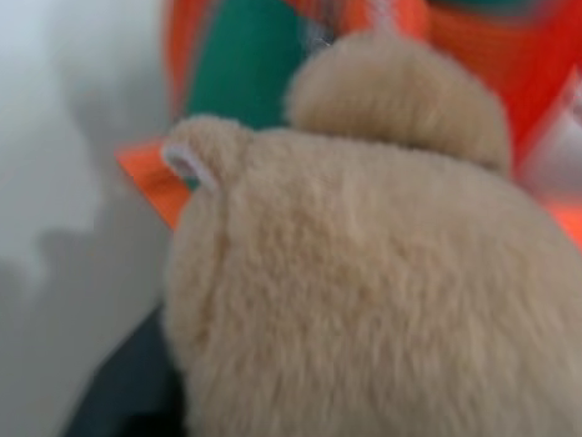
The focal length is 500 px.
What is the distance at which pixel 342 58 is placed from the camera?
0.275 ft

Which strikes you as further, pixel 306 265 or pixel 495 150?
pixel 495 150

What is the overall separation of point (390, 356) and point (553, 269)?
0.085ft

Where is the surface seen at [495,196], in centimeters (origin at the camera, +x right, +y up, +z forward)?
(2.8, 0.3, 6.7)

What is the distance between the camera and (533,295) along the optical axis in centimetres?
5.7

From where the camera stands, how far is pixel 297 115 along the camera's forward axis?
0.088 meters

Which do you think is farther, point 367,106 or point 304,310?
point 367,106

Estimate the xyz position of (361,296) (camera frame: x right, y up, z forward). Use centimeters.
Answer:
(0.8, -0.9, 5.6)

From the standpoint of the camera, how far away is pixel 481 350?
2.11 inches

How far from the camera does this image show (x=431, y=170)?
0.067 m

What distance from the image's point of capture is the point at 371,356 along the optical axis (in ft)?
0.177

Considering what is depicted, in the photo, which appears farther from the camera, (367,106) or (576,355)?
(367,106)

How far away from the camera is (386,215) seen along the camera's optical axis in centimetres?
6.1

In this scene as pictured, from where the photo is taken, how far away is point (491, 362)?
53mm

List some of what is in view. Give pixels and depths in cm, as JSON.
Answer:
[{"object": "tan plush toy", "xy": [384, 311], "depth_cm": 5.5}]

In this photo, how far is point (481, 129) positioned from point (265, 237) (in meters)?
0.043
